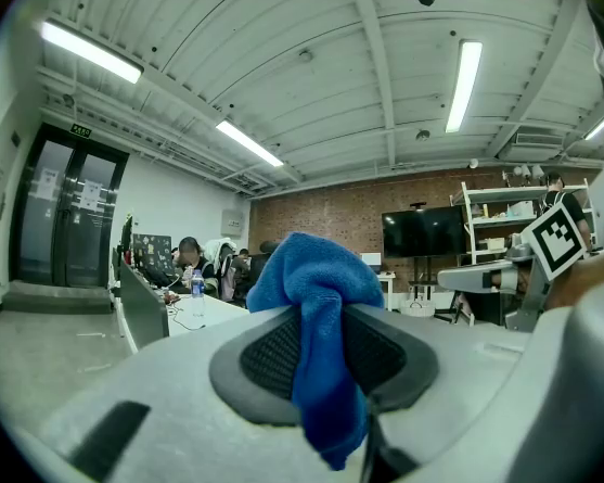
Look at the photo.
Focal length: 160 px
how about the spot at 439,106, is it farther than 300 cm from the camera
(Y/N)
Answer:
N
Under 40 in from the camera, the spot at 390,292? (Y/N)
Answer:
N
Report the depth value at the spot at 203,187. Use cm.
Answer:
327.2 cm
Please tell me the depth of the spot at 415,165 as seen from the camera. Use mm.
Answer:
2422 mm
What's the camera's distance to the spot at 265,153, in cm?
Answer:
215.8 cm
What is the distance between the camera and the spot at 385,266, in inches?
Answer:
102.7 in
